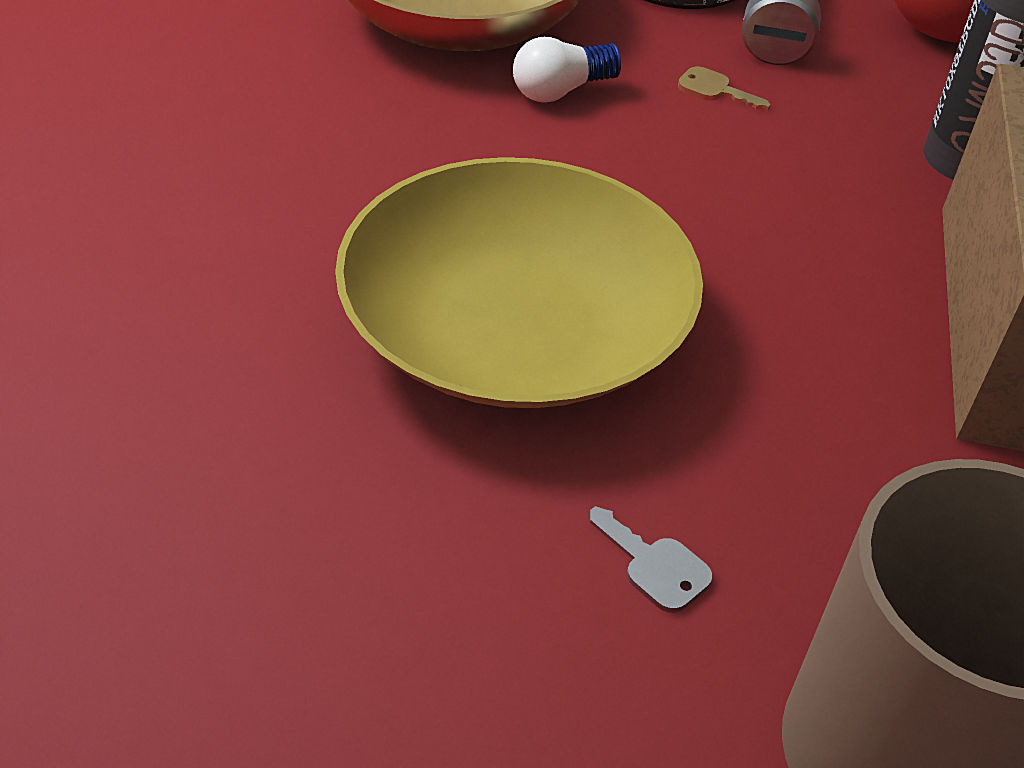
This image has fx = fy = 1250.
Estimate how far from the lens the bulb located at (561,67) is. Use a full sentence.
The camera depth at the bulb located at (561,67) is 0.585 m.
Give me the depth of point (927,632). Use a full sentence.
Measured from the camera, point (927,632) is 0.389 m away.
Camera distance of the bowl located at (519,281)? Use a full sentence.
The range from the camera to the bowl located at (519,281) is 0.510 m.
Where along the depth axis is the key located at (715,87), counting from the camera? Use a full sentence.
The key located at (715,87) lies at roughly 0.617 m from the camera.
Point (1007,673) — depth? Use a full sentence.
The range from the camera to point (1007,673) is 0.375 m.
